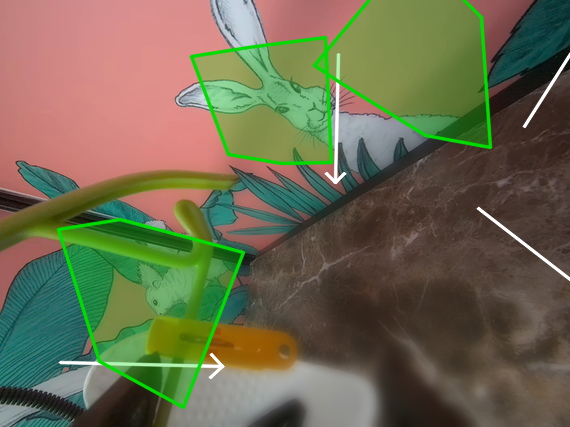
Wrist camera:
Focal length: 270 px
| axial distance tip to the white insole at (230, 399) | 5.3 cm. |
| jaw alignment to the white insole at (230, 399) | 2.6 cm to the left; 10.7 cm down. |
